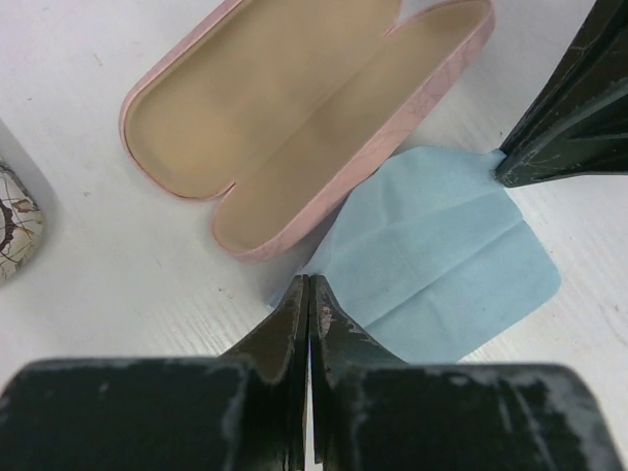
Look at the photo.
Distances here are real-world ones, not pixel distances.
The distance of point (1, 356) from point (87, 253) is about 2in.
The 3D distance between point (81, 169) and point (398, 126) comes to 6in.
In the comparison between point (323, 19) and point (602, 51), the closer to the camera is point (602, 51).
